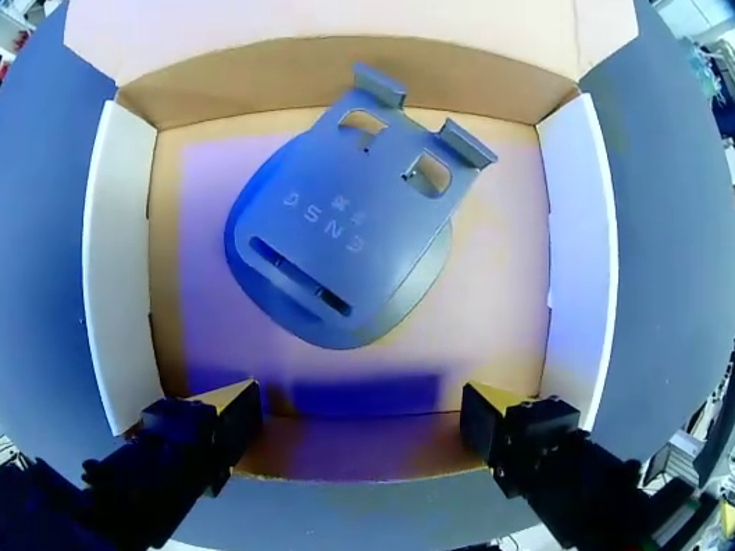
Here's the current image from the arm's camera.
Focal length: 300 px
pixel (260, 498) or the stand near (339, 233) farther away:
Pixel (260, 498)
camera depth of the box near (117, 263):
91 millimetres
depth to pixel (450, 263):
112 millimetres
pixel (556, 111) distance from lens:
93 millimetres
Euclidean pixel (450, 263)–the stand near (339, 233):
47 millimetres
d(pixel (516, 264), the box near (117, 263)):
171 millimetres
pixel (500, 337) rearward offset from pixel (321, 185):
24 millimetres
